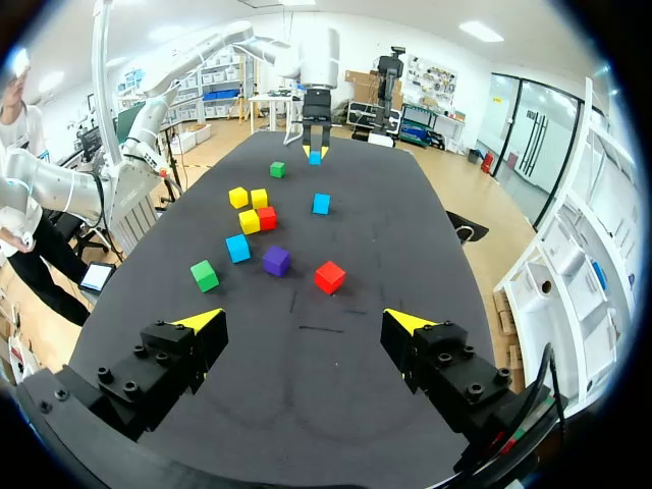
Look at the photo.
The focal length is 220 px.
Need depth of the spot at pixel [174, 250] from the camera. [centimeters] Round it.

34 cm.

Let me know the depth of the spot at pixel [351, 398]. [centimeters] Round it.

19 cm.

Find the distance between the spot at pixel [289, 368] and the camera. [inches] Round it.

9 in.

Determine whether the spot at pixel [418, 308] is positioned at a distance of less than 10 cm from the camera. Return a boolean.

False

